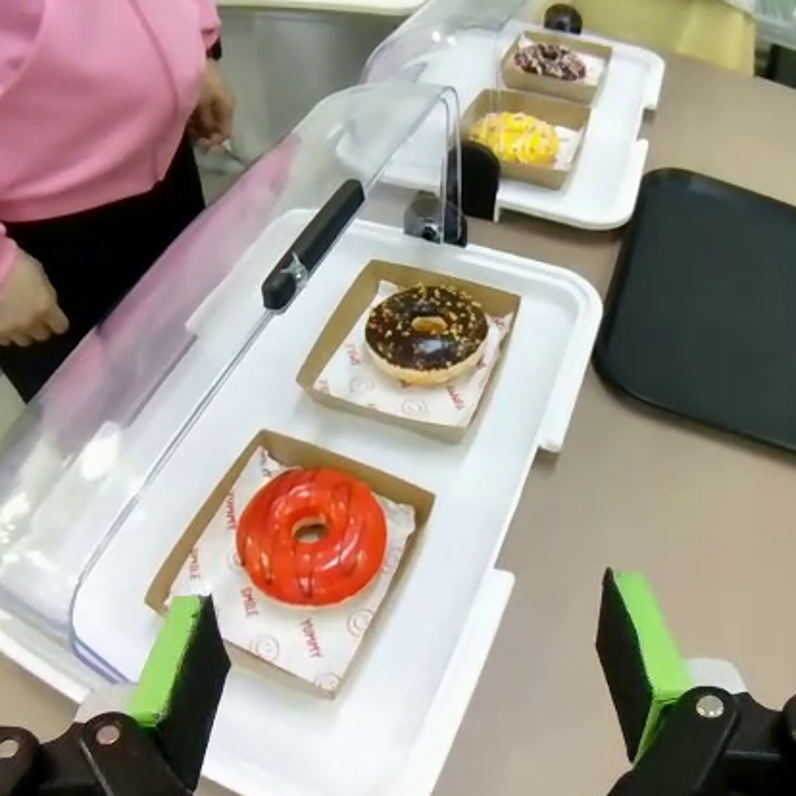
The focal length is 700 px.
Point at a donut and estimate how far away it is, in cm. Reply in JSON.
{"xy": [310, 529], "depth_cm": 43.3}
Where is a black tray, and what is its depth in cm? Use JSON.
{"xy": [737, 323], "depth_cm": 55.6}
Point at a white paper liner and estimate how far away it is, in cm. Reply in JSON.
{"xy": [310, 645], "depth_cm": 40.4}
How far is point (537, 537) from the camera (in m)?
0.447
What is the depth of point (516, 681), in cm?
38.8
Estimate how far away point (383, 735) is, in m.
0.366
